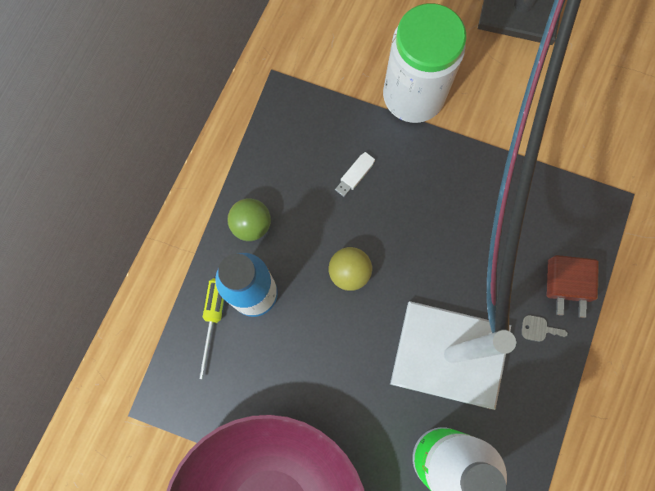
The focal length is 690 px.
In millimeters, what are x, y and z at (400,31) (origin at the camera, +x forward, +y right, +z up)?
(609, 65, 189)

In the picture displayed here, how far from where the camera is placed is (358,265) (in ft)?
2.165

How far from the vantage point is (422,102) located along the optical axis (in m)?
0.675

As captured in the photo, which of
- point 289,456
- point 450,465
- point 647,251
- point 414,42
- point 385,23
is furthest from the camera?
point 385,23

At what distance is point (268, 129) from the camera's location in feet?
2.400

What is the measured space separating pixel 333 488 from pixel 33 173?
690 millimetres

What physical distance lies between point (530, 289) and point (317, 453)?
0.268m

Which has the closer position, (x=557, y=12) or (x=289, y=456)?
(x=557, y=12)

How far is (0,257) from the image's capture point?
3.463 feet

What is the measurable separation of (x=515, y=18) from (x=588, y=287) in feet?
0.975

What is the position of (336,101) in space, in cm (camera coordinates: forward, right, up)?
(73.8, 0.9, 15.4)

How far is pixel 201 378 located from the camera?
669mm

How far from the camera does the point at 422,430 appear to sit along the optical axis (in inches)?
26.38

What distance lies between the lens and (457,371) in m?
0.666

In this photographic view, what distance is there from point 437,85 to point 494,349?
27.6 centimetres

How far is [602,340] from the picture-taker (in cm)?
68.8

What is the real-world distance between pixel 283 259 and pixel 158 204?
0.989m

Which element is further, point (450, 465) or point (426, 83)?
point (426, 83)

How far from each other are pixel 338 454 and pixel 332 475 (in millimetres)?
35

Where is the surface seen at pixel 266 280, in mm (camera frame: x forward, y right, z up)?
(598, -53, -30)

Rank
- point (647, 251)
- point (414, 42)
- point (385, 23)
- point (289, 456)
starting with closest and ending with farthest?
point (414, 42), point (289, 456), point (647, 251), point (385, 23)

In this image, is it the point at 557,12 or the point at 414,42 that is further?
the point at 414,42

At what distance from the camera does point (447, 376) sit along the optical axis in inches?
26.19
